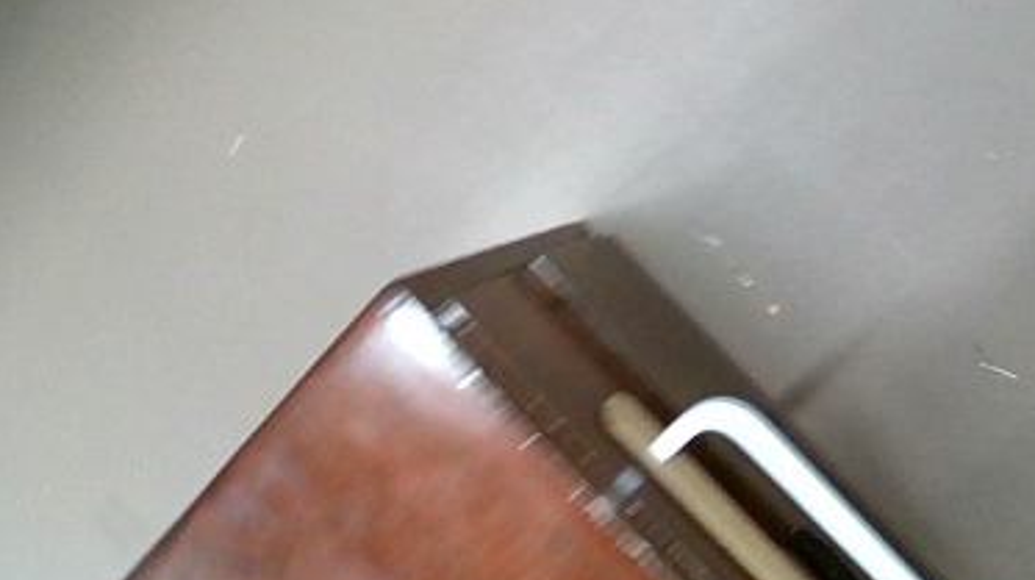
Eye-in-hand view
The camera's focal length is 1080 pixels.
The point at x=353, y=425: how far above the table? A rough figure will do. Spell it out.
Twenty-one centimetres.
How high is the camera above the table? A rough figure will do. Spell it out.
Fifty centimetres.
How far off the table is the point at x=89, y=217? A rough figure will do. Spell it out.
Zero centimetres.
